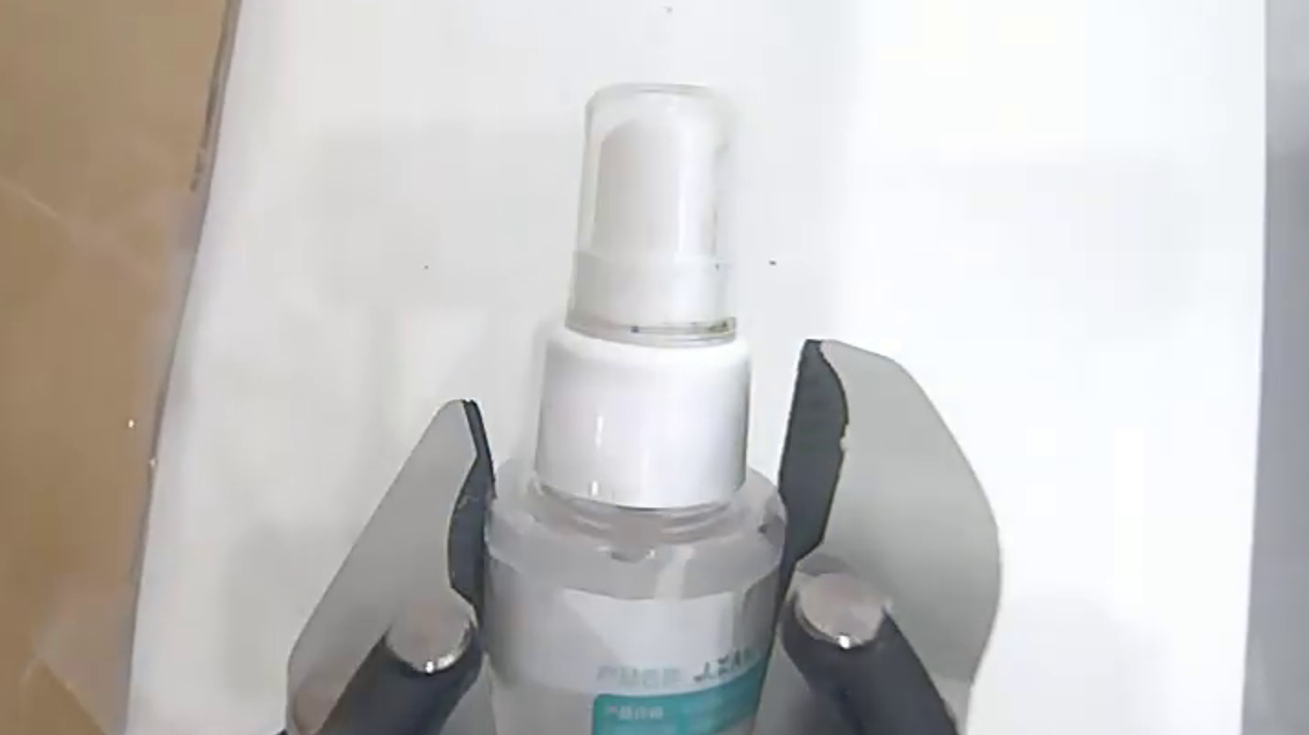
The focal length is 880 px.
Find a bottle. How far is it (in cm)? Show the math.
Position in the image: (638, 534)
Edge pixels: (490, 525), (780, 556)
Span in pixels = sqrt((780 - 490)^2 + (556 - 525)^2) = 292 px
Actual span: about 3.4 cm
Depth = focal length * actual span / span in pixels = 880 * 3.4 / 292 = 10.2 cm
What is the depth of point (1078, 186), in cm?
17.5
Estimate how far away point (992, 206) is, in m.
0.178
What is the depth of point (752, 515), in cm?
10.4
